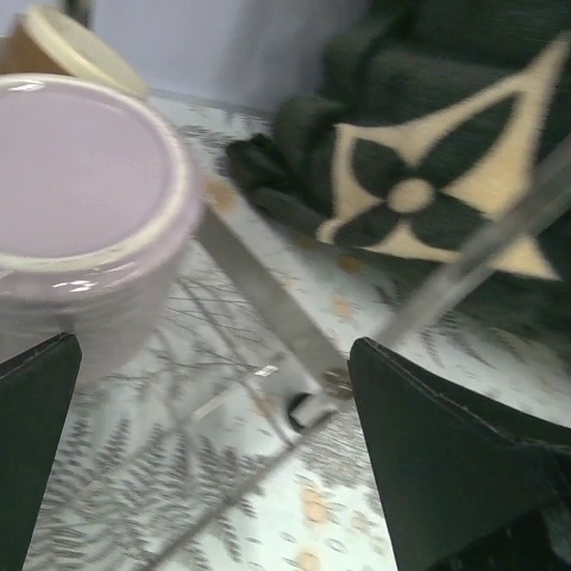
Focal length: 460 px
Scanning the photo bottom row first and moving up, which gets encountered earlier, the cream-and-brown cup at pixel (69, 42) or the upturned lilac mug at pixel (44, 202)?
The upturned lilac mug
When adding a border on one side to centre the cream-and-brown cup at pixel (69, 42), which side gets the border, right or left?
Left
